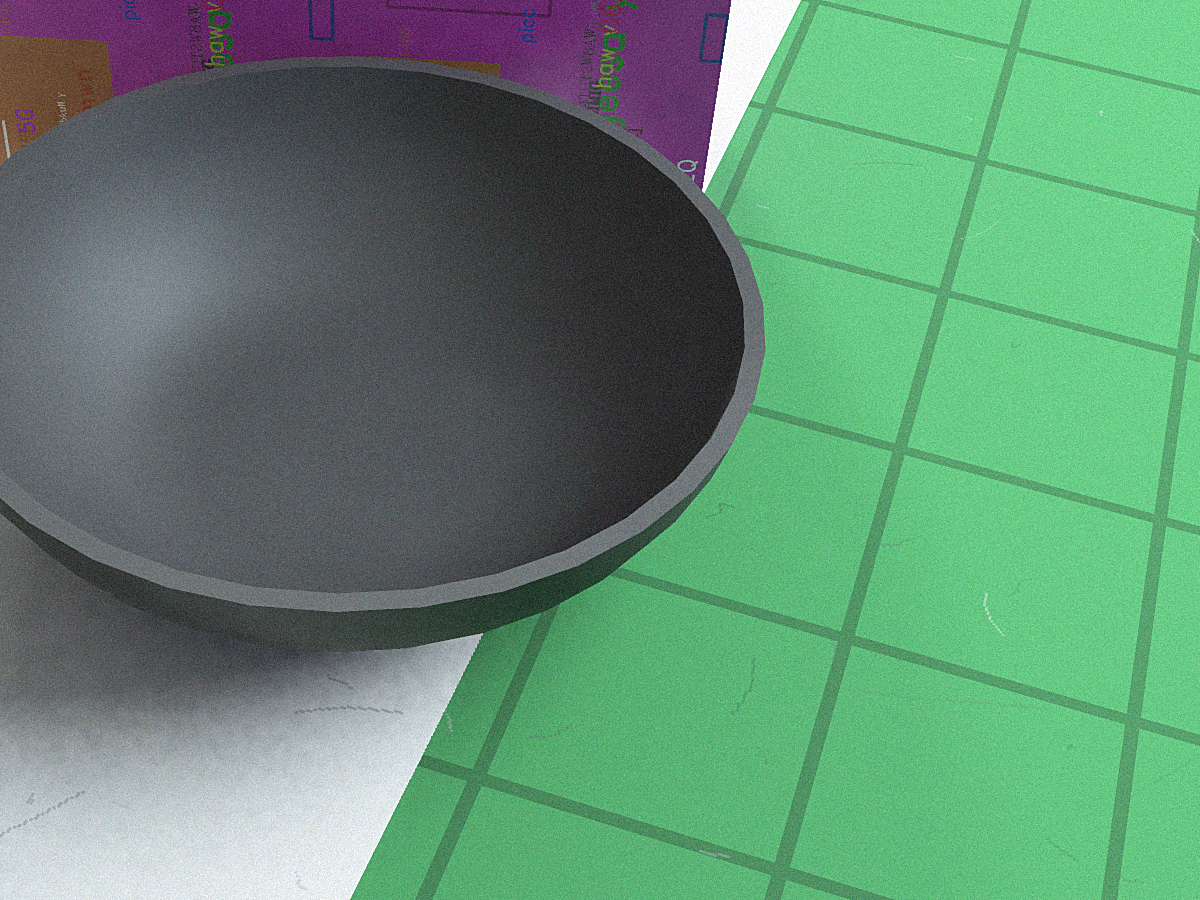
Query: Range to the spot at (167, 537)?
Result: Roughly 285 millimetres from the viewpoint.
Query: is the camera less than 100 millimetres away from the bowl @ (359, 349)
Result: no
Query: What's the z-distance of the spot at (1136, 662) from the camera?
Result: Roughly 291 millimetres.
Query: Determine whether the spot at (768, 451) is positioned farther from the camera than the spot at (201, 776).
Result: yes
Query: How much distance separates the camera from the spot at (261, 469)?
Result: Depth: 297 millimetres.
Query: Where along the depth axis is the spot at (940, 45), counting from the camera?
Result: The depth is 408 millimetres.
